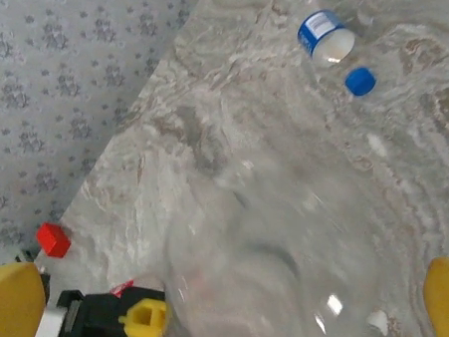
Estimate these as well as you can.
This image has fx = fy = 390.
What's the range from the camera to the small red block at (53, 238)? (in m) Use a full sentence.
Measured from the camera, the small red block at (53, 238) is 0.637 m away.
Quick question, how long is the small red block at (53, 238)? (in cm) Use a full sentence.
End to end, the small red block at (53, 238) spans about 6.8 cm.
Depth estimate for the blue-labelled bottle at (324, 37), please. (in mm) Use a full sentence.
The blue-labelled bottle at (324, 37) is at a depth of 459 mm.
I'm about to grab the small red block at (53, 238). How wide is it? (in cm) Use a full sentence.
In reality, the small red block at (53, 238) is 4.5 cm wide.
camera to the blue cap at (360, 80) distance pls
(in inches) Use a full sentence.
Seen from the camera, the blue cap at (360, 80) lies at a depth of 17.1 in.
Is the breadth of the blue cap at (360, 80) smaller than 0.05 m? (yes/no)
Yes
